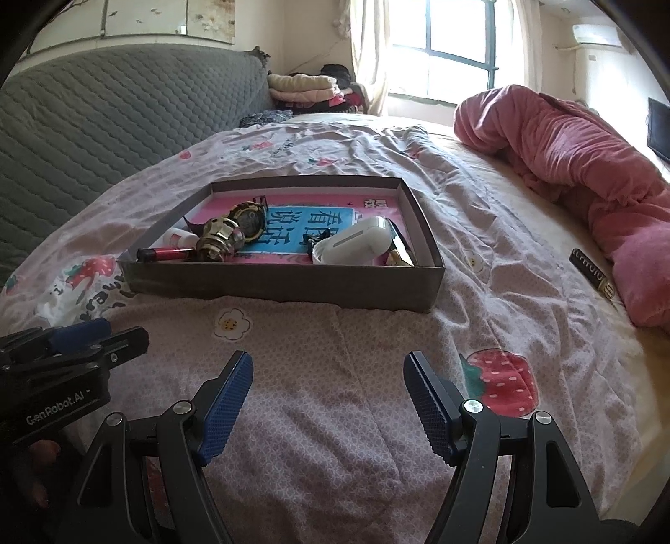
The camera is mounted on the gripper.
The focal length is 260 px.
Out of the spot at <548, 296> and the spot at <534, 239>, which is closer in?
=> The spot at <548, 296>
Say the depth of the spot at <472, 265>.
=> 24.5 cm
Tell me if the spot at <263, 484> is nearer to the camera than 5 cm. Reply YES or NO.
=> NO
From this vantage point, how far off is the spot at <262, 85>?
=> 129.4 cm
